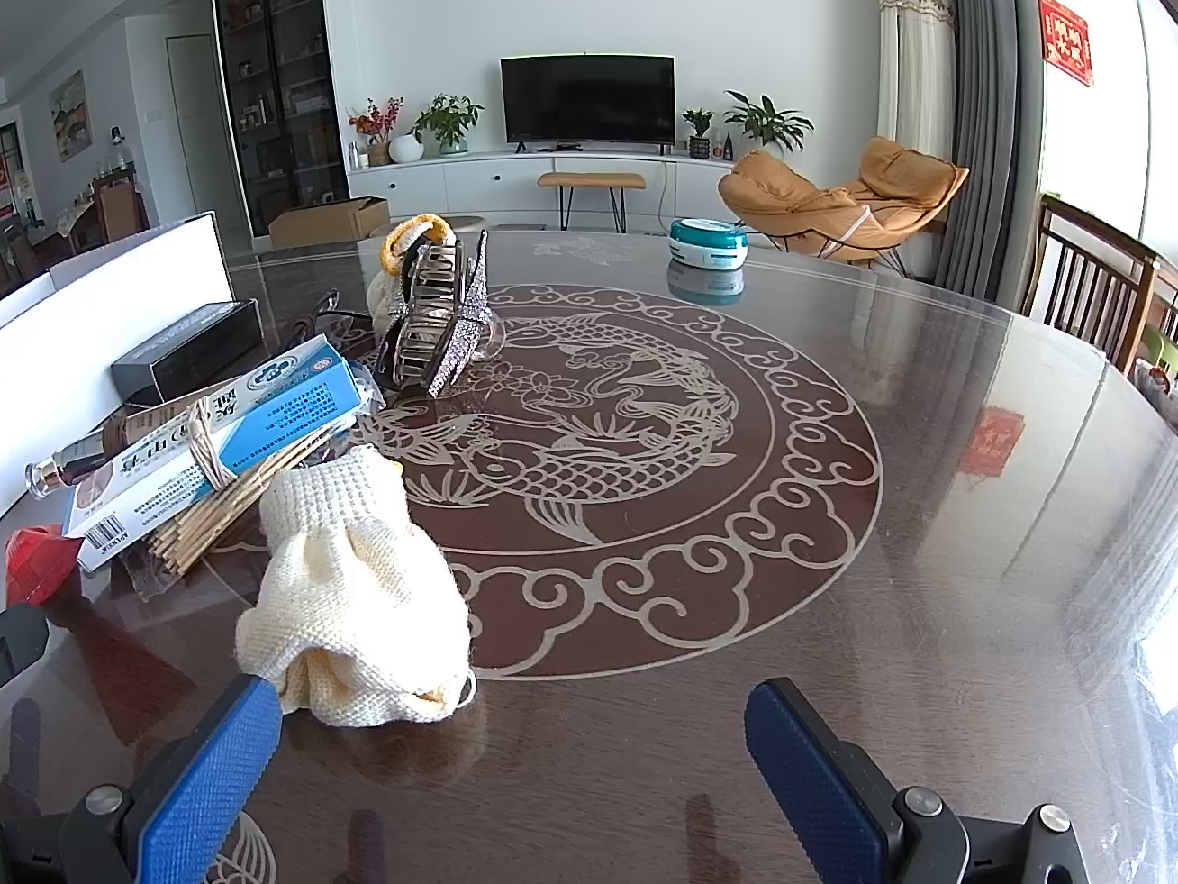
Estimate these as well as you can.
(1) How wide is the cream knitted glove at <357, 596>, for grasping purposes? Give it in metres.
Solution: 0.052 m
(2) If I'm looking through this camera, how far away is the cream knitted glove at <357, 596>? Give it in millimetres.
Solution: 128 mm
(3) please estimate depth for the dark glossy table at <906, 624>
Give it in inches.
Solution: 6.1 in
